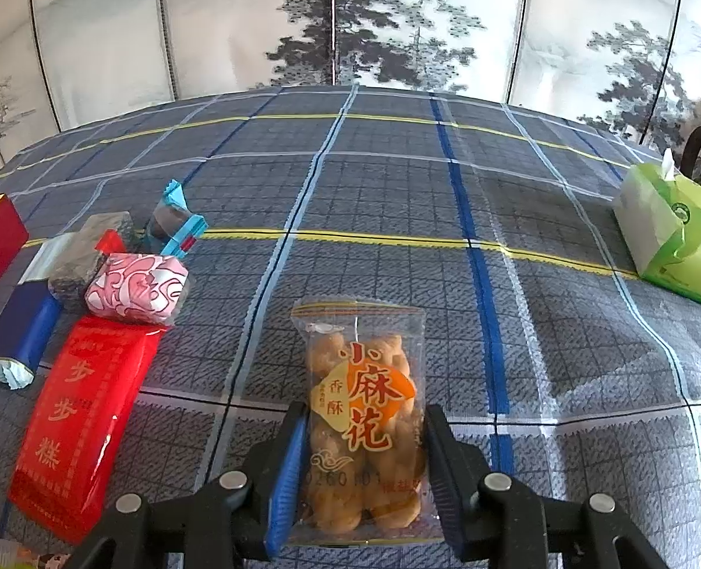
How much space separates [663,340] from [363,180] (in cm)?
22.1

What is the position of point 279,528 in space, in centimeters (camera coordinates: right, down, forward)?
(-1.7, 5.5, 6.7)

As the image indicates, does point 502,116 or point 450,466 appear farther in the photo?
point 502,116

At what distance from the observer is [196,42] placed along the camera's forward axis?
30.53 inches

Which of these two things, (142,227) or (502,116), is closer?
(142,227)

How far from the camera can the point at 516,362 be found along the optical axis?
0.14 m

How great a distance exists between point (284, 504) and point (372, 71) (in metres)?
0.97

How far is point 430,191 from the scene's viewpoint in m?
0.24

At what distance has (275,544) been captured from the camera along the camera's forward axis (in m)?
0.06

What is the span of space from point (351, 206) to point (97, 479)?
20.2cm

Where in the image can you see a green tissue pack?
(691,241)

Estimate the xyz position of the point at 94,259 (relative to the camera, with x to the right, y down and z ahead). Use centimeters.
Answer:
(-13.7, -1.7, 15.6)

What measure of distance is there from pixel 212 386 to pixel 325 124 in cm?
29.2

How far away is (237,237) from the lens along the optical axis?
20.4 cm

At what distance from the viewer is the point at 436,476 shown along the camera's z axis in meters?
0.09

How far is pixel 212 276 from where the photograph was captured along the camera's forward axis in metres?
0.18

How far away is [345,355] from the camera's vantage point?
0.12m

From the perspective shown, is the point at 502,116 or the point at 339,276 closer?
the point at 339,276
